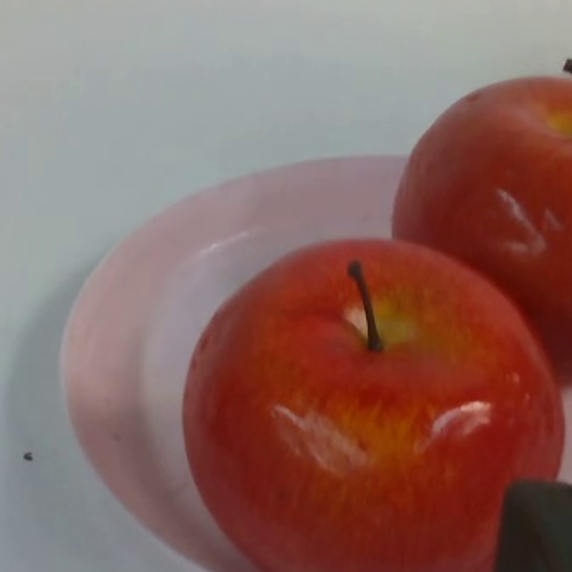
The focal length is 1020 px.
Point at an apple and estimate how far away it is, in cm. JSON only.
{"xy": [370, 394], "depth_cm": 18.8}
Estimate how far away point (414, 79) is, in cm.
42.0
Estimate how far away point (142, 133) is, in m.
0.401
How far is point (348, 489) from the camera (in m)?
0.188
